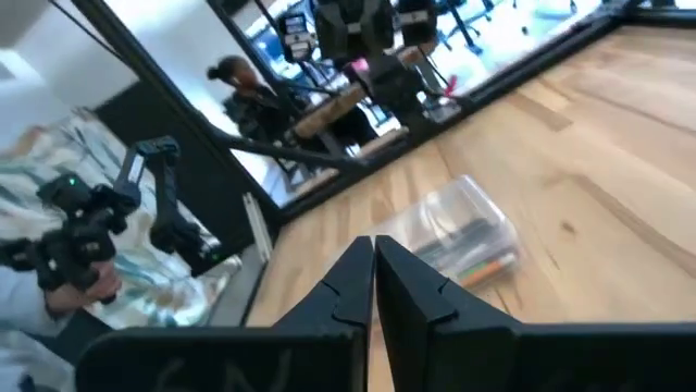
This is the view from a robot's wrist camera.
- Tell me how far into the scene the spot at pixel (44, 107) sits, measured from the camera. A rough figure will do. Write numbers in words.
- Two hundred ninety-seven centimetres.
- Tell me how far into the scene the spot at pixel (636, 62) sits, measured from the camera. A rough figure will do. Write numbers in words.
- Forty-seven centimetres.
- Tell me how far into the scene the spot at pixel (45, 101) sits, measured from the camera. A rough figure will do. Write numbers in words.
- Three hundred one centimetres.
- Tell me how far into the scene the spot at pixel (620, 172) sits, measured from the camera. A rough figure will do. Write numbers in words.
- Thirty-four centimetres.
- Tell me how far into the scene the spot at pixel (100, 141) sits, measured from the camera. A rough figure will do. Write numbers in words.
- Three hundred eighteen centimetres.
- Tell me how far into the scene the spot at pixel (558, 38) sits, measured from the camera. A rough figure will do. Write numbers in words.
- Sixty-three centimetres.
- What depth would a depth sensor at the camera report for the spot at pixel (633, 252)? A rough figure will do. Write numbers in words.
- Twenty-seven centimetres.
